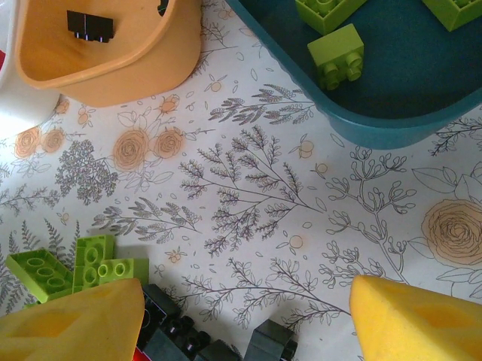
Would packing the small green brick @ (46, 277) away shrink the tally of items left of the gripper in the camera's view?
yes
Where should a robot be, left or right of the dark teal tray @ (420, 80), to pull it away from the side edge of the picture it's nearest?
left
